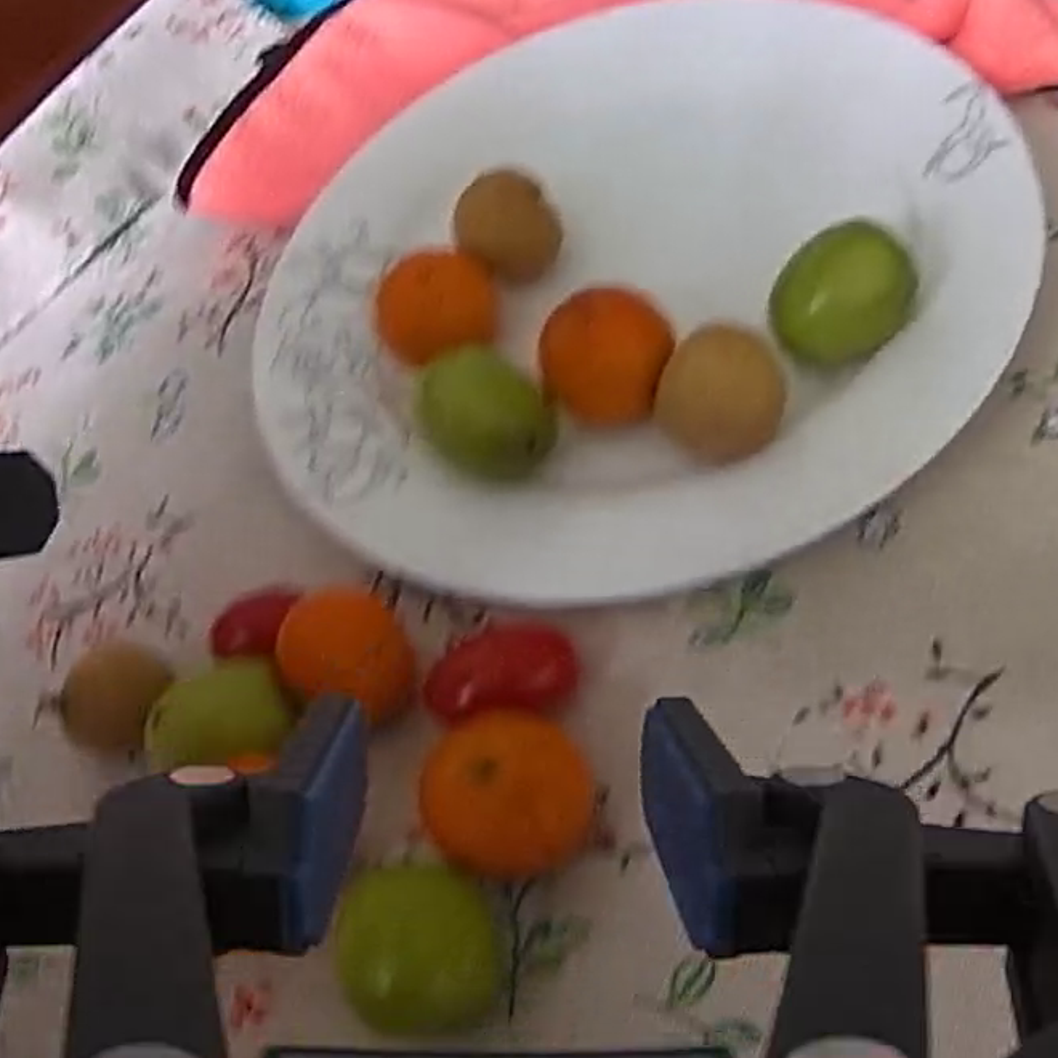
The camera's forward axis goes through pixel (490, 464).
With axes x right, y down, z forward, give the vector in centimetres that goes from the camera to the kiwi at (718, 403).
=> 4.7, -0.8, 24.2
